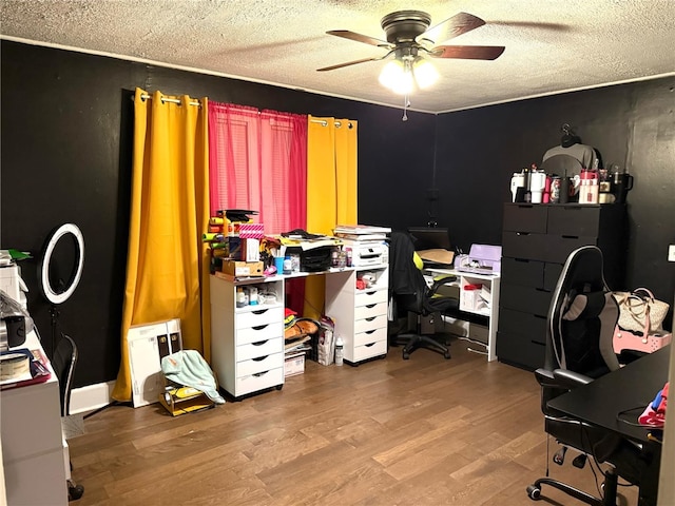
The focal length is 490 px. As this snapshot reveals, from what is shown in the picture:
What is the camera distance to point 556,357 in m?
2.16

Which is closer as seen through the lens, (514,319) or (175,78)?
(175,78)

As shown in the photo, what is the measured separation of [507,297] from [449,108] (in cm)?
199

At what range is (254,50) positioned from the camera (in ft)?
9.75

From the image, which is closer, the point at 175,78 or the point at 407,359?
the point at 175,78

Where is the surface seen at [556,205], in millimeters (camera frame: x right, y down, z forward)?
(1648, -361, 3701)

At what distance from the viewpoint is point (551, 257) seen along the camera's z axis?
12.3ft

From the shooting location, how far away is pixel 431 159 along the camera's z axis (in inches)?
203

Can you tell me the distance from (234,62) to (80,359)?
2.20m

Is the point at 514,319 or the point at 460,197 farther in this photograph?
the point at 460,197

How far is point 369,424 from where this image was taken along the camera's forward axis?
3.02 m

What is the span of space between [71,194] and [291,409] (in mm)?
1951

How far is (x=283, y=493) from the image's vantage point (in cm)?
232

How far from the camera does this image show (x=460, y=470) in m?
2.53

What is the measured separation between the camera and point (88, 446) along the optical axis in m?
2.71

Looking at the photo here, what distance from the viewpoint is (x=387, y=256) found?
4094 millimetres

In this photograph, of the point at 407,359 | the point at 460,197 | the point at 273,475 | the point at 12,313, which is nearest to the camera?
the point at 12,313

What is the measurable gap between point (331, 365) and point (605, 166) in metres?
2.71

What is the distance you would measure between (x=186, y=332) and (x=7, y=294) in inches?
50.7

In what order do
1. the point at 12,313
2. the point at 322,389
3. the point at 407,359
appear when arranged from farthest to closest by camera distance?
the point at 407,359 > the point at 322,389 > the point at 12,313

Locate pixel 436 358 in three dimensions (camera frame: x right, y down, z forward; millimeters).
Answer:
(845, 908, 4211)

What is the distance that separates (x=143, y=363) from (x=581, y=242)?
3.18m

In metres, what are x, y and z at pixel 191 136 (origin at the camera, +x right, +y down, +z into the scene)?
(-1.00, -0.80, 3.37)
